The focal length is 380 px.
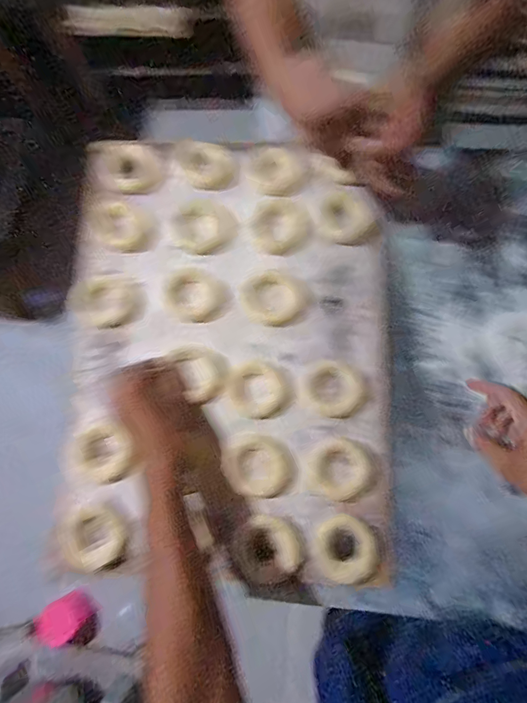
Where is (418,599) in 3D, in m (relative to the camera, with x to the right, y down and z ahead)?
(0.182, 0.291, 0.441)

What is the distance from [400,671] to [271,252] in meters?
0.54

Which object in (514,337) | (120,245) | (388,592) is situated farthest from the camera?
(120,245)

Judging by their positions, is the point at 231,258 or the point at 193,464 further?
the point at 231,258

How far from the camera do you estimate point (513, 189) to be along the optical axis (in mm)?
533

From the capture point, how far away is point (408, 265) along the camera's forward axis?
1.750 feet

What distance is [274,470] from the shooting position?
472 millimetres

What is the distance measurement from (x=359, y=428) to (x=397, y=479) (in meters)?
0.08

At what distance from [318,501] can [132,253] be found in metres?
0.42

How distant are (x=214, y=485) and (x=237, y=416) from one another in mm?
86

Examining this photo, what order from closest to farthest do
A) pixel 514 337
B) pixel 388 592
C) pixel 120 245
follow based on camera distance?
pixel 388 592 < pixel 514 337 < pixel 120 245

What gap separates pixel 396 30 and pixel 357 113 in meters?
0.22

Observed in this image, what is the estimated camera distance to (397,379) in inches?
19.66

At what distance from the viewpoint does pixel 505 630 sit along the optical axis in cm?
42.5

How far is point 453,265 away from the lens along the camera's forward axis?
1.744 feet

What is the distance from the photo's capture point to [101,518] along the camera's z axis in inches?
18.70

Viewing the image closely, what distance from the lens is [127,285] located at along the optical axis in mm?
539

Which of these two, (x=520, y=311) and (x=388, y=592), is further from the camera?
(x=520, y=311)

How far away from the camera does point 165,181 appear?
0.58 meters

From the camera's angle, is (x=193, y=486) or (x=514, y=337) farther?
(x=514, y=337)

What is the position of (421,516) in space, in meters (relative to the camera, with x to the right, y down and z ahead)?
(0.194, 0.202, 0.464)

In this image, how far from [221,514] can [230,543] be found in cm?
3.3

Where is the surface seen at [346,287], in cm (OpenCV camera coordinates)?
(11.4, -8.7, 52.2)
